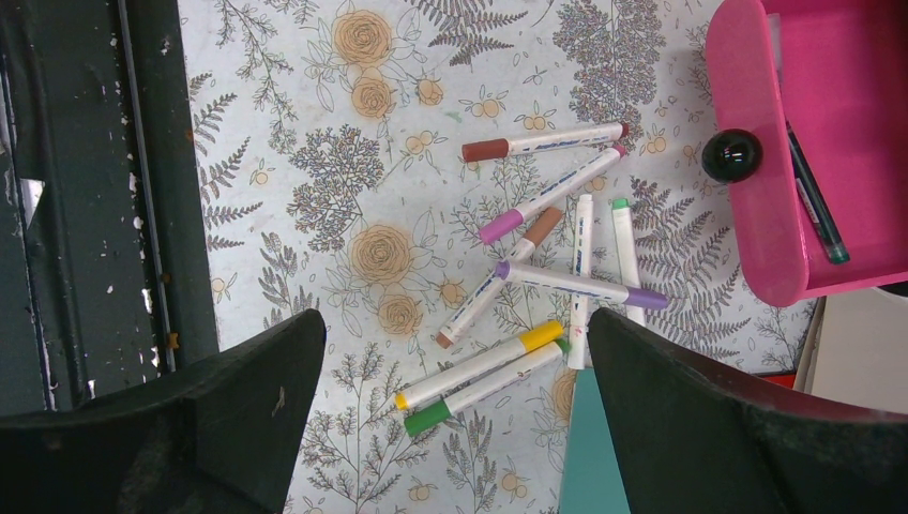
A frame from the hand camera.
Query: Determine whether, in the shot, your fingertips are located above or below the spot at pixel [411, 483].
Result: above
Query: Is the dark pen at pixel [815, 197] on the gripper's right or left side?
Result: right
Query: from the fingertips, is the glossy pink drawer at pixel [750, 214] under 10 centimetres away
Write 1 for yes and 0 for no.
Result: 0
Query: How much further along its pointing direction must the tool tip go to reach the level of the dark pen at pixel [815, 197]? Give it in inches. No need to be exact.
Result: 5 inches
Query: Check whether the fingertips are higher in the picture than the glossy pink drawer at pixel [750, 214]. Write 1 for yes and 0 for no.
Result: 0
